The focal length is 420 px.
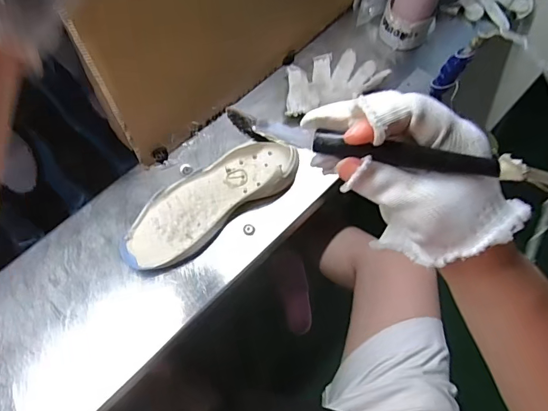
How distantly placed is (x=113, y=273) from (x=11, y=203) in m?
0.23

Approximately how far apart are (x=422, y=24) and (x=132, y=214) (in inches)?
22.64

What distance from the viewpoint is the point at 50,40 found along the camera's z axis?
23.6 centimetres

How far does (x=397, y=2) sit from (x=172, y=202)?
49.5cm

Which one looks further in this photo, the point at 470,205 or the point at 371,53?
the point at 371,53

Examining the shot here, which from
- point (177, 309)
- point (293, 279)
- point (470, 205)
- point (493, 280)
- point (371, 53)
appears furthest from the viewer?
point (293, 279)

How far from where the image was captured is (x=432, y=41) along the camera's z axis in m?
0.80

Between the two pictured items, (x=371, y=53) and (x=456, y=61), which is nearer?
(x=456, y=61)

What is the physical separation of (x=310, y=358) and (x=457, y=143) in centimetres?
107.1

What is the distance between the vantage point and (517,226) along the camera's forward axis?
0.792ft

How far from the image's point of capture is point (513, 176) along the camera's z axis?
0.23 meters

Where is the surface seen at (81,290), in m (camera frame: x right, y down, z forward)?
(-0.263, 0.116, 0.556)

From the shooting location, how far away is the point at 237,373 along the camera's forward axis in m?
0.92

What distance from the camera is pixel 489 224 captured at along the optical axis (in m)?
0.25

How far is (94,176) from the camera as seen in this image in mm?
774

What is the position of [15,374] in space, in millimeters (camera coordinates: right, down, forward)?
(-327, 214, 510)

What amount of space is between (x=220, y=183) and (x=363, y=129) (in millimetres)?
402

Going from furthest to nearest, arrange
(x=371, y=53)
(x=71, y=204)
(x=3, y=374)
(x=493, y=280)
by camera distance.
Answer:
(x=371, y=53) > (x=71, y=204) > (x=3, y=374) > (x=493, y=280)

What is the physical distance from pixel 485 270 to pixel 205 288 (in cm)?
38.1

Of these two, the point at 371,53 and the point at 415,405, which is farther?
the point at 371,53

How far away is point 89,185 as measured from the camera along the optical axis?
77.1 cm

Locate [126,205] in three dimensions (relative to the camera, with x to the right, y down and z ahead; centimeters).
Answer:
(-22.2, 0.0, 61.8)

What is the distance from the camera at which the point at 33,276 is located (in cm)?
56.0
